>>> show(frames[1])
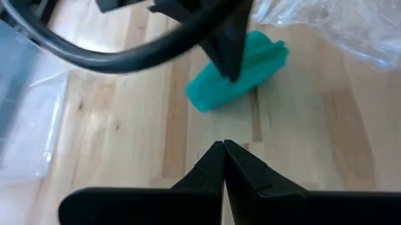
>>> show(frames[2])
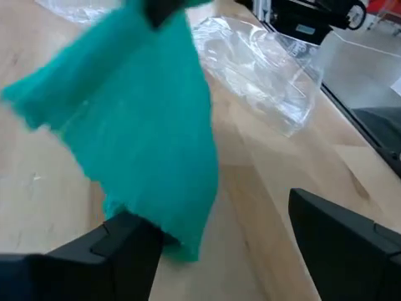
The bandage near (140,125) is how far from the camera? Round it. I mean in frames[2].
Around 3 in

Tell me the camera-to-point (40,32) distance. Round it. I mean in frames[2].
Around 8 in

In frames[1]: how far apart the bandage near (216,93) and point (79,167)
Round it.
Around 9 in

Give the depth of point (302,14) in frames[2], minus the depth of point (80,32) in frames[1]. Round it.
4 in

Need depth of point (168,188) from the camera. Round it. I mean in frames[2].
Around 4 in

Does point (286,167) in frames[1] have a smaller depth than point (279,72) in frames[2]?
Yes

